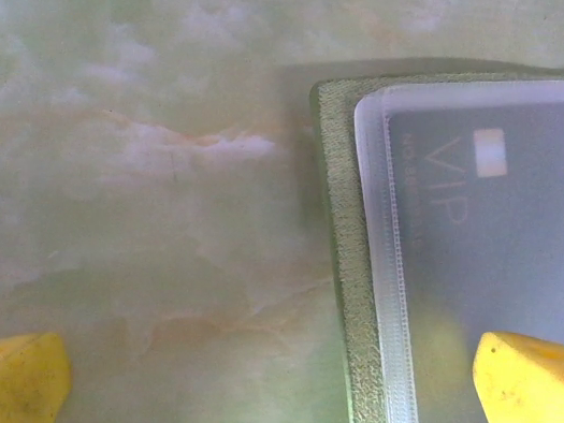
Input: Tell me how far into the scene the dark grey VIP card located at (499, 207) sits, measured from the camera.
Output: about 10.4 cm
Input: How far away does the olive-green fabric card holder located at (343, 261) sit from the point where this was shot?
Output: about 10.0 cm
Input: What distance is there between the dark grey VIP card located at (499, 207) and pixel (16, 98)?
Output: about 11.4 cm
